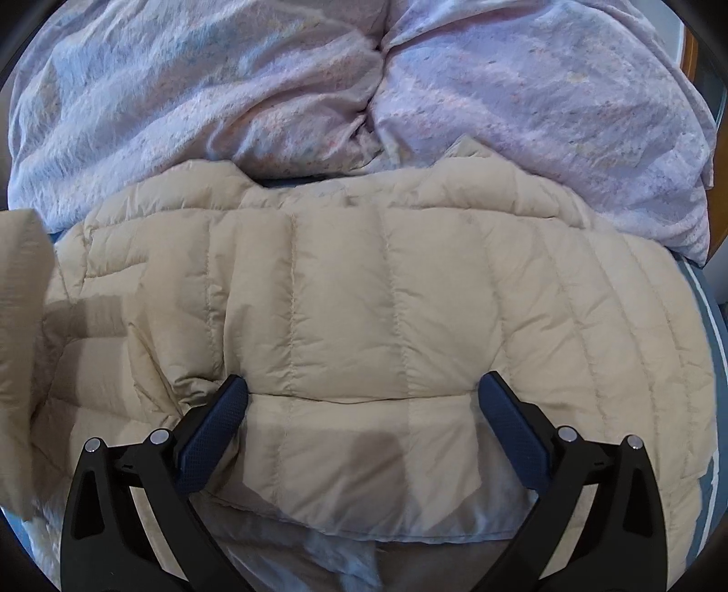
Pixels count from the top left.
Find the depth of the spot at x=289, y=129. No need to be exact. 18 cm
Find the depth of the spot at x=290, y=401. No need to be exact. 10 cm
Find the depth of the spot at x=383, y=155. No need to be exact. 22 cm
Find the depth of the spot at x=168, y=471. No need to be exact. 5 cm
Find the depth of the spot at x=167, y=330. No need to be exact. 11 cm
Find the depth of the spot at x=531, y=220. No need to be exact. 16 cm
